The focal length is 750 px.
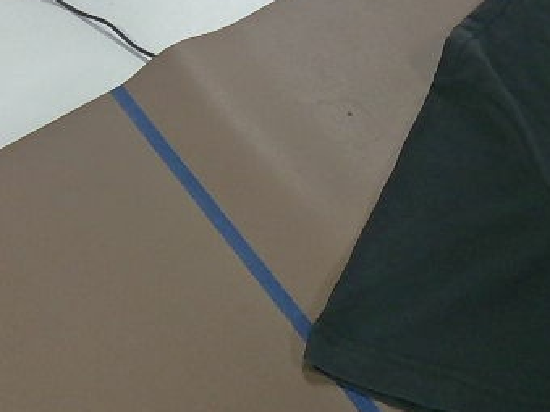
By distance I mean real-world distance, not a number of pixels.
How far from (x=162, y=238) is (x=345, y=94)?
0.548 feet

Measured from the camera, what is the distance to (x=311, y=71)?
0.545 metres

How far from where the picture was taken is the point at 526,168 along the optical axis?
19.65 inches

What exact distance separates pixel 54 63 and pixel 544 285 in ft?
1.511

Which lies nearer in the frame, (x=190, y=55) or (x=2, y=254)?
(x=2, y=254)

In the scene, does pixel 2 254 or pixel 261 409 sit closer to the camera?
pixel 261 409

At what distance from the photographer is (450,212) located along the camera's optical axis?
48.7 cm

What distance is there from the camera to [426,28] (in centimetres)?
56.6

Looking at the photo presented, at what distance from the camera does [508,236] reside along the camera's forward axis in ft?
1.569

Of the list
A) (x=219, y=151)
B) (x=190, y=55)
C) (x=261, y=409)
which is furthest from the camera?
(x=190, y=55)

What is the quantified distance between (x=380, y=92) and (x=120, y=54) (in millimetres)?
269

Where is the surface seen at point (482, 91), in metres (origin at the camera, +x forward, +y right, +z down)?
(0.520, 0.144, -0.080)

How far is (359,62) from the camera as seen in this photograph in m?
0.550

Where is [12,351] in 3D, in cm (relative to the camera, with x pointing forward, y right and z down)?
(44.7, -15.5, 8.6)

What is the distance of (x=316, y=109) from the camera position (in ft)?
1.736

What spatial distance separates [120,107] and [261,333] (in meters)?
0.192

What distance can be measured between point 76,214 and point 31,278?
1.97 inches

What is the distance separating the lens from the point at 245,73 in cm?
54.2

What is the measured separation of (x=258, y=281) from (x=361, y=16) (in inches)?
9.06

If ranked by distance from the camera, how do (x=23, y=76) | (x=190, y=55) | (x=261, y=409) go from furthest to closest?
1. (x=23, y=76)
2. (x=190, y=55)
3. (x=261, y=409)

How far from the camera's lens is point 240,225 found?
485 mm

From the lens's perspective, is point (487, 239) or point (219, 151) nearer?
point (487, 239)

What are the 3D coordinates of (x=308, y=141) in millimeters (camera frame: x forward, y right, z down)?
(516, 23, -44)
